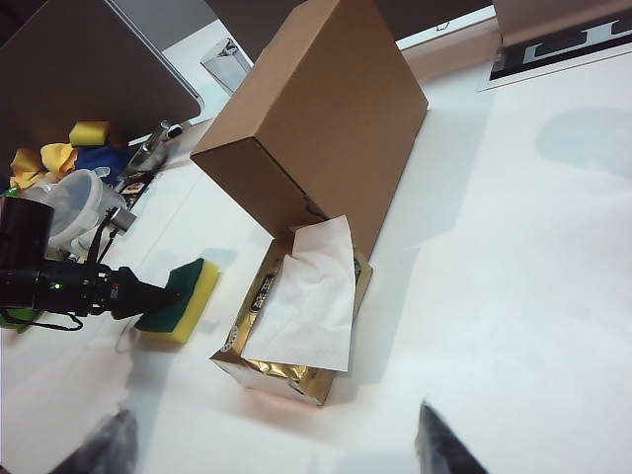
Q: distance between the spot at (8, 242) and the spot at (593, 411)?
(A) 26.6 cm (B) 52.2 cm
B
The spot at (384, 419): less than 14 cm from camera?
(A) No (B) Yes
A
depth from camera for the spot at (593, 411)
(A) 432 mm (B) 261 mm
B
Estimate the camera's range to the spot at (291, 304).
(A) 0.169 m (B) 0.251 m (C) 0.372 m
C
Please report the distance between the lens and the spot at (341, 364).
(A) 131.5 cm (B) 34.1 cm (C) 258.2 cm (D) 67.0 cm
B
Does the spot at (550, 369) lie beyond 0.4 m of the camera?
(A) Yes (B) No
B
